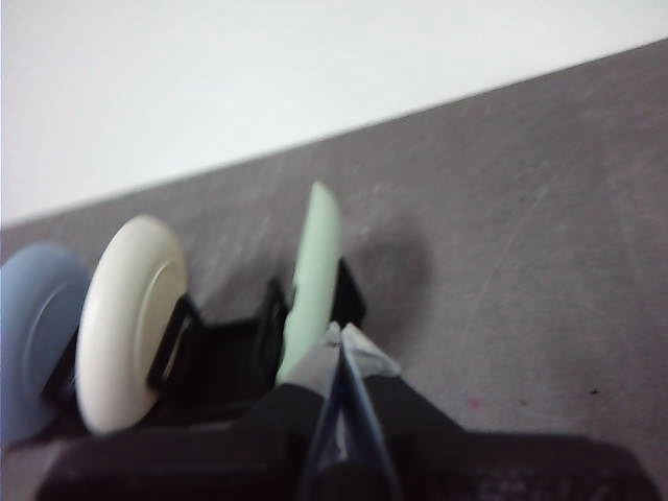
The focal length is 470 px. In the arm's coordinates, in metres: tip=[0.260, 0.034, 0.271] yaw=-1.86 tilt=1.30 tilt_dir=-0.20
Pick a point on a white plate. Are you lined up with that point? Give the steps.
White plate: at (138, 284)
Going straight down, the gripper lands: below the image
Error right in the image ~ -0.198 m
Error up in the image ~ 0.189 m
Image right, in the arm's axes = (cos(yaw), sin(yaw)) = (cos(-1.86), sin(-1.86)) = (-0.285, -0.958)
Image up, in the arm's axes = (-sin(yaw), cos(yaw)) = (0.958, -0.285)
Move = error right * image right + error up * image up = -0.198 * (-0.285, -0.958) + 0.189 * (0.958, -0.285) = (0.237, 0.136) m
New position = tip + move = (0.260, 0.034) + (0.237, 0.136) = (0.497, 0.170) m
Distance to move = sqrt(0.237**2 + 0.136**2) = 0.273 m
Lined up (within 0.02 m)? 0.273 >= 0.02, so no
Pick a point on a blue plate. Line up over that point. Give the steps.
Blue plate: at (45, 279)
Going straight down, the gripper lands: below the image
Error right in the image ~ -0.329 m
Error up in the image ~ 0.250 m
Image right, in the arm's axes = (cos(yaw), sin(yaw)) = (cos(-1.86), sin(-1.86)) = (-0.285, -0.958)
Image up, in the arm's axes = (-sin(yaw), cos(yaw)) = (0.958, -0.285)
Move = error right * image right + error up * image up = -0.329 * (-0.285, -0.958) + 0.250 * (0.958, -0.285) = (0.333, 0.244) m
New position = tip + move = (0.260, 0.034) + (0.333, 0.244) = (0.593, 0.278) m
Distance to move = sqrt(0.333**2 + 0.244**2) = 0.413 m
Lined up before the move (within 0.02 m)? 0.413 >= 0.02, so no
